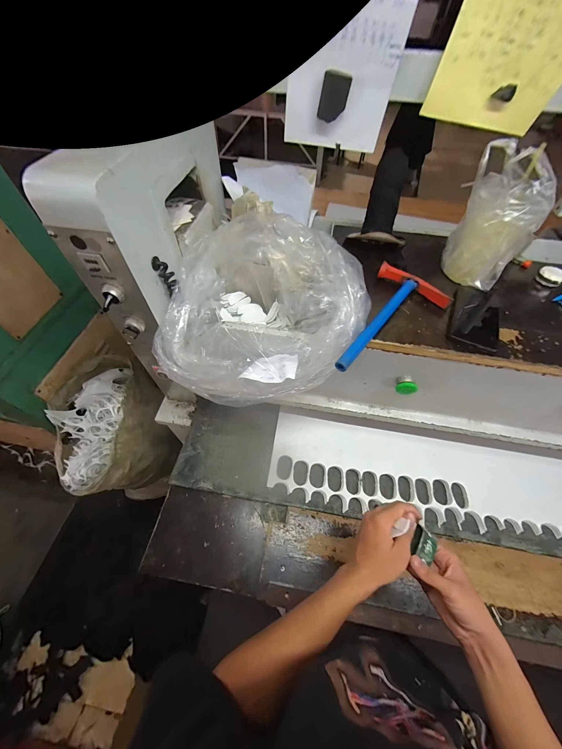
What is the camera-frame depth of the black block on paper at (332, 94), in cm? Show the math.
Edges: (339, 72), (327, 123)
Real size parallel to the image plane ≈ 9.8 cm
Size in the image = √((339 - 327)² + (123 - 72)²) = 52 px
Focal length ≈ 260 px
Distance from the camera = focal length · real size / size in the image = 260 · 9.8 / 52 = 49.0 cm
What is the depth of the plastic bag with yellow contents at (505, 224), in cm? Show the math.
Edges: (533, 146), (474, 288)
Real size parallel to the image plane ≈ 28.0 cm
Size in the image = √((533 - 474)² + (288 - 146)²) = 154 px
Distance from the camera = focal length · real size / size in the image = 260 · 28.0 / 154 = 47.3 cm
